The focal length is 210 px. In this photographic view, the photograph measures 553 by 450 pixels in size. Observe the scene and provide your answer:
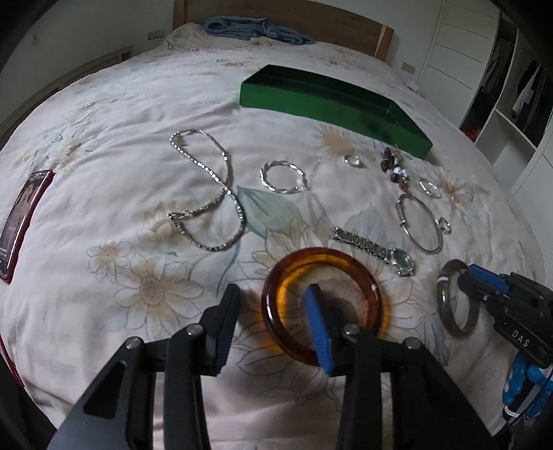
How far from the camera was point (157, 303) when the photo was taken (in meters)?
0.108

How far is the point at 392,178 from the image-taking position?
0.207 metres

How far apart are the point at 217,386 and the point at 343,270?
0.105m

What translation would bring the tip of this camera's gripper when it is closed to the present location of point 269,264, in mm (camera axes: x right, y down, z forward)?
(-2, -15, 3)

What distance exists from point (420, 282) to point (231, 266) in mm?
145

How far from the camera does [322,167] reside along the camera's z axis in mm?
195

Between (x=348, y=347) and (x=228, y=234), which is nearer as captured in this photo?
(x=348, y=347)

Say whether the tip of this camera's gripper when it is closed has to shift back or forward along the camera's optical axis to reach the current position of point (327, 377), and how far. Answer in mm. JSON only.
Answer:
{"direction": "back", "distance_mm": 34}

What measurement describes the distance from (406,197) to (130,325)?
266 mm

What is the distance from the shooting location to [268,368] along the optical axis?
0.098 m

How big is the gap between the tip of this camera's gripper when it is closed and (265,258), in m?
0.020

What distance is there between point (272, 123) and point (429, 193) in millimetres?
215

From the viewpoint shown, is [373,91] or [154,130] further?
[373,91]

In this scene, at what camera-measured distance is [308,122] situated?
0.250 m

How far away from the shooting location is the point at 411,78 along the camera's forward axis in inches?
53.74

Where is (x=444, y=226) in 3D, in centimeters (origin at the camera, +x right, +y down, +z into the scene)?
(19.6, -0.8, 18.4)

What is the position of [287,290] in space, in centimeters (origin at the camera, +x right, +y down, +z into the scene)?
(0.8, 3.4, 12.4)

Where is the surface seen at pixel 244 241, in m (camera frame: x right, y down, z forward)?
(-0.020, 0.006, 0.142)

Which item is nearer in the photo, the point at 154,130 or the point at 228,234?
the point at 228,234

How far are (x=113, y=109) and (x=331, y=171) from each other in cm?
37.4

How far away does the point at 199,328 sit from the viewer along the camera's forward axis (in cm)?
7.4

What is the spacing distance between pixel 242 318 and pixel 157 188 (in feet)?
0.406

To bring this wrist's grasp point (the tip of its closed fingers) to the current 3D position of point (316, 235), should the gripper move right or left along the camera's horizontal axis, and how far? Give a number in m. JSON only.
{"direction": "right", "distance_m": 0.031}

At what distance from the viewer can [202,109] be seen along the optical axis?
0.242m

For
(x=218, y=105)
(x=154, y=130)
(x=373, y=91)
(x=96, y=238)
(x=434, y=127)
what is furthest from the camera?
(x=373, y=91)

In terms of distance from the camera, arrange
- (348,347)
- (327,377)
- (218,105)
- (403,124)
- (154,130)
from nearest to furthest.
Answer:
(348,347), (327,377), (154,130), (218,105), (403,124)

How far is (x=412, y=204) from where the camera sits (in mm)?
191
